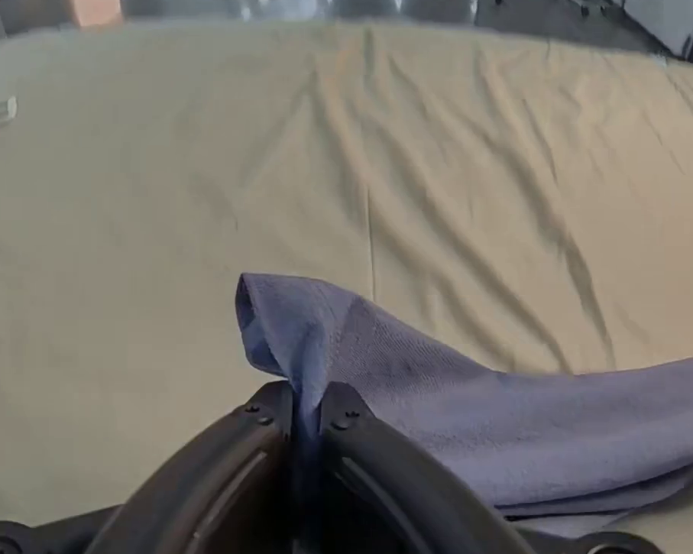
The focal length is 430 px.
<question>If I drew a straight line from the spot at pixel (x=193, y=511) to the spot at pixel (x=118, y=245), how long would it be?
1) 758 mm
2) 353 mm
3) 3506 mm
4) 1631 mm</question>
<answer>2</answer>
<question>Which is farther out, the spot at pixel (x=193, y=511) or the spot at pixel (x=585, y=301)?
1) the spot at pixel (x=193, y=511)
2) the spot at pixel (x=585, y=301)</question>
<answer>2</answer>
<question>So how far away from us is the spot at pixel (x=46, y=258) in this picture?
1) 736 mm
2) 159 mm
3) 1585 mm
4) 342 mm</question>
<answer>4</answer>
<question>Which is the more distant of the spot at pixel (x=228, y=291) and the spot at pixel (x=82, y=182)?
1) the spot at pixel (x=82, y=182)
2) the spot at pixel (x=228, y=291)</question>
<answer>1</answer>
<question>I need the actual distance from the spot at pixel (x=585, y=301) to the spot at pixel (x=657, y=273), not the on-screen one.
1) 61 mm
2) 348 mm
3) 195 mm
4) 109 mm</question>
<answer>4</answer>
